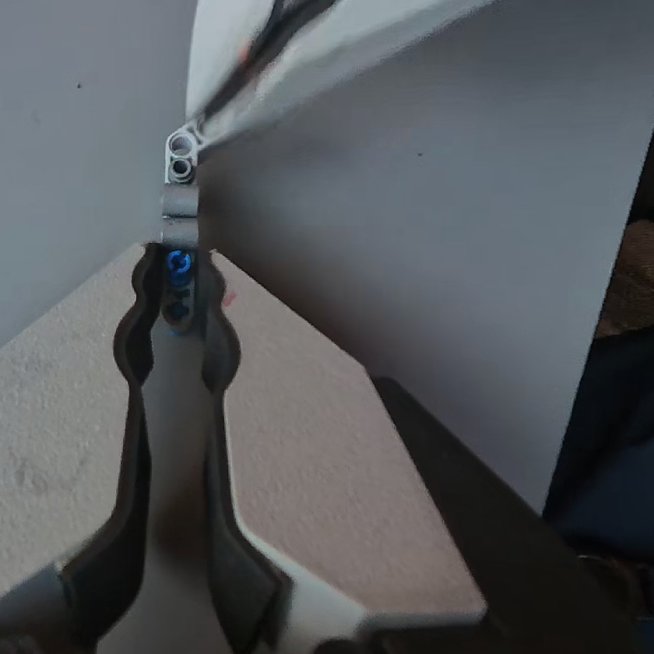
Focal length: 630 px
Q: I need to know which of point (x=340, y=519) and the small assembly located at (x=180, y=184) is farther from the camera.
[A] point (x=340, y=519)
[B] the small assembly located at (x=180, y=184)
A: B
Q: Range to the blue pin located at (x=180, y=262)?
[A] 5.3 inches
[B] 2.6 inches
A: A
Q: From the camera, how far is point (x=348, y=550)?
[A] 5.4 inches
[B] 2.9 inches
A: B
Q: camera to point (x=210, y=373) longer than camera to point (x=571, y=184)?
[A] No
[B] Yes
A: A
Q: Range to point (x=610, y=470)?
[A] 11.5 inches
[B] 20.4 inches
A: A
